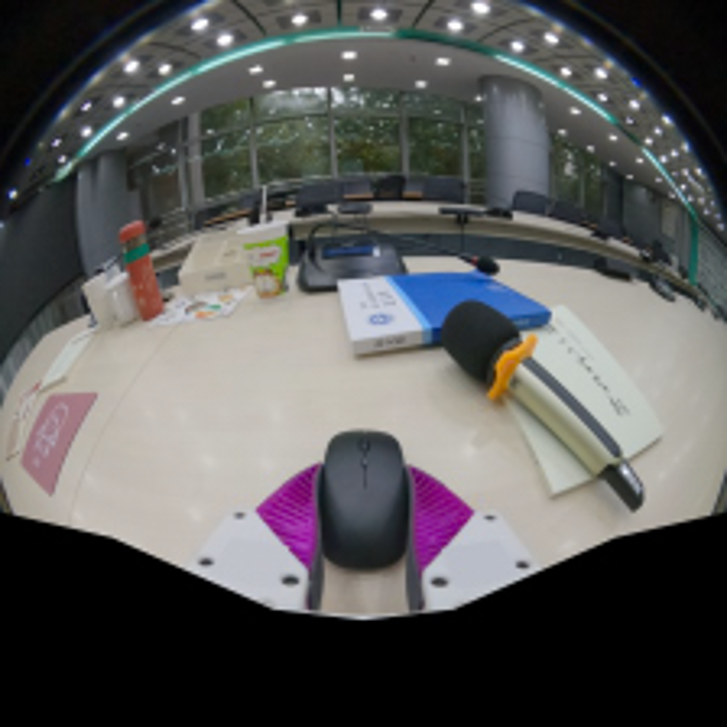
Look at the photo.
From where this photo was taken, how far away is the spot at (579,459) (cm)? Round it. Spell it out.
Eighteen centimetres.
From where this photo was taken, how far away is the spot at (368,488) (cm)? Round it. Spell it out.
Fifteen centimetres.
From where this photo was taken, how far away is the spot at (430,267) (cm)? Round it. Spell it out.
Sixty centimetres.
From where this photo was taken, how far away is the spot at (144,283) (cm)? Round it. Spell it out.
Forty-five centimetres.
